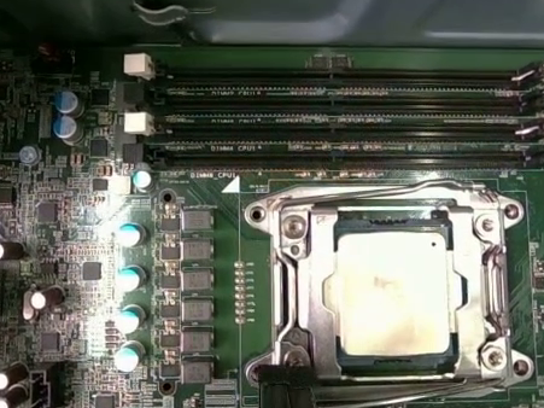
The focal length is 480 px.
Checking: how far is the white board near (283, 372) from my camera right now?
can't see any white board
At which pixel can you see the green motherboard, and how far away, in m?
(46, 250), 0.166 m
What's the depth to the surface at (425, 325)?
about 0.168 m
